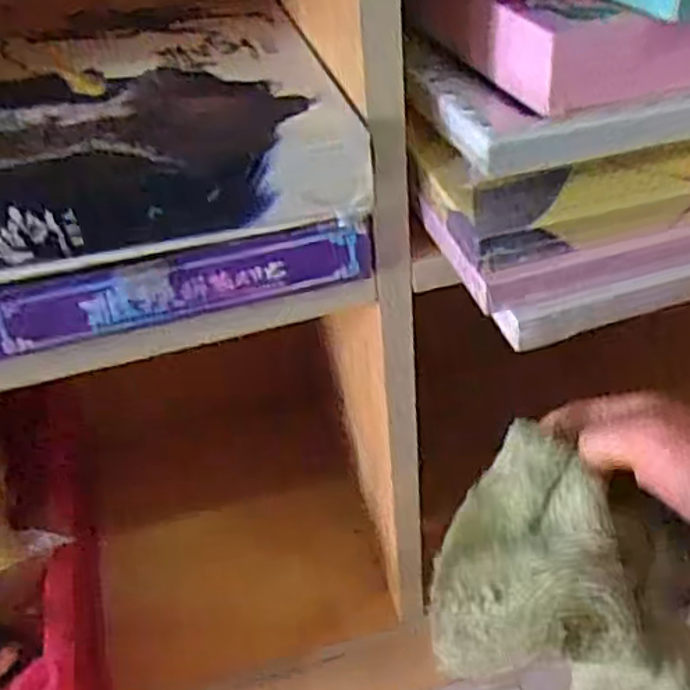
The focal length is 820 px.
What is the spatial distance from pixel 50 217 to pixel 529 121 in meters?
0.168

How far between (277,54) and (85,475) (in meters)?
0.332

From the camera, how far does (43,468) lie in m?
0.561

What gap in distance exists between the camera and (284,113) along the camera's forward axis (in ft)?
1.058

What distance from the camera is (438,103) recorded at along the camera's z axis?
32.2 centimetres

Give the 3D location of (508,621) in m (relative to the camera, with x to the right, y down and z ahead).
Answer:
(0.062, 0.105, 0.299)

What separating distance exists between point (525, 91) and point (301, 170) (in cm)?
8.8

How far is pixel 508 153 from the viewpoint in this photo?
28.4 centimetres

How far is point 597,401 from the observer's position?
1.193 feet

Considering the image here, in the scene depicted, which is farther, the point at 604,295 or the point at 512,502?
the point at 512,502

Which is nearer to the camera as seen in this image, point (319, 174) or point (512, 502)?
point (319, 174)

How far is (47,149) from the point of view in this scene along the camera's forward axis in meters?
0.306

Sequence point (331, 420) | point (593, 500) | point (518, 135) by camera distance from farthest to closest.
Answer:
point (331, 420) → point (593, 500) → point (518, 135)

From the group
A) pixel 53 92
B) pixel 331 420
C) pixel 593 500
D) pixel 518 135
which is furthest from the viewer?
pixel 331 420

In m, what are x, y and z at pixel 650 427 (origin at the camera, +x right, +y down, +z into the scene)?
(0.123, 0.033, 0.322)

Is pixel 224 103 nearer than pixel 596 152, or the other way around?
pixel 596 152

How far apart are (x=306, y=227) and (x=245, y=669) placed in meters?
0.310

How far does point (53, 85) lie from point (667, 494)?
301mm

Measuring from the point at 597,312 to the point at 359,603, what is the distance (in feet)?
0.994

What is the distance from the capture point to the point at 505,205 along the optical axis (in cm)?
29.1

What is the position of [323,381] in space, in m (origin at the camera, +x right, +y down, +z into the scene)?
(-0.015, 0.027, 0.581)

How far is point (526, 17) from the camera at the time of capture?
0.977 feet

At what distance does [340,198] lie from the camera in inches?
12.14
